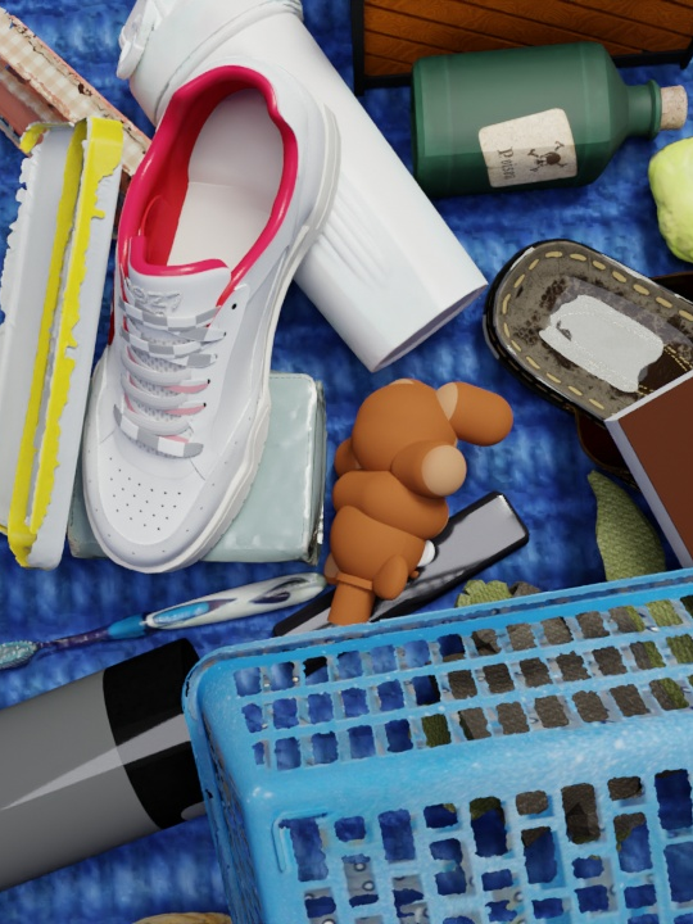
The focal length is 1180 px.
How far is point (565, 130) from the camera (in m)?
0.559
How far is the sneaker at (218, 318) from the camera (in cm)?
51.6
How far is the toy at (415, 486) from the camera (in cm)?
57.0
